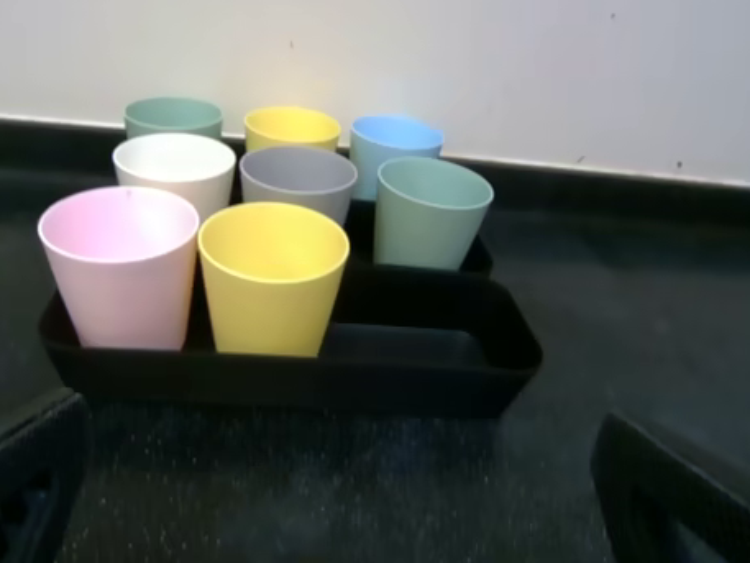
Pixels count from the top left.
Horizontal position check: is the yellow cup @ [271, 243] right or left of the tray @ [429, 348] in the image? left
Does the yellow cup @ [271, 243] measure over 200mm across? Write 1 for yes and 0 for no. 0
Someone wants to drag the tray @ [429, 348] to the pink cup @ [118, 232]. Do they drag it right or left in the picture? left
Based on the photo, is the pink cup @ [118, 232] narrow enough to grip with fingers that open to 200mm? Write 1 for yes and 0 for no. 1
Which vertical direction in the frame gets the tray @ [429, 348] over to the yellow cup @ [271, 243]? up
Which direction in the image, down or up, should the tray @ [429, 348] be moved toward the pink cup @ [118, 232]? up
